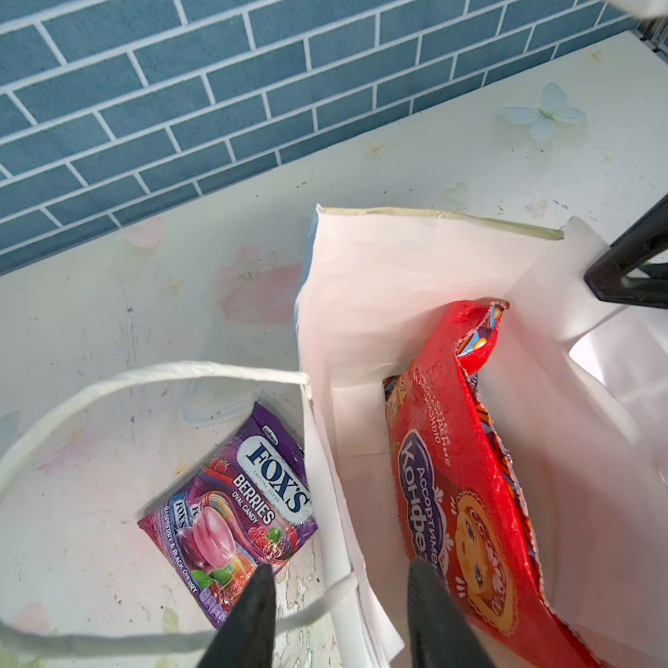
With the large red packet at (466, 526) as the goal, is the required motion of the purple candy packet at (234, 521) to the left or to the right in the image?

right

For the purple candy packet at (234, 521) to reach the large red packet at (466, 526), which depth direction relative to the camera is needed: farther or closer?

closer

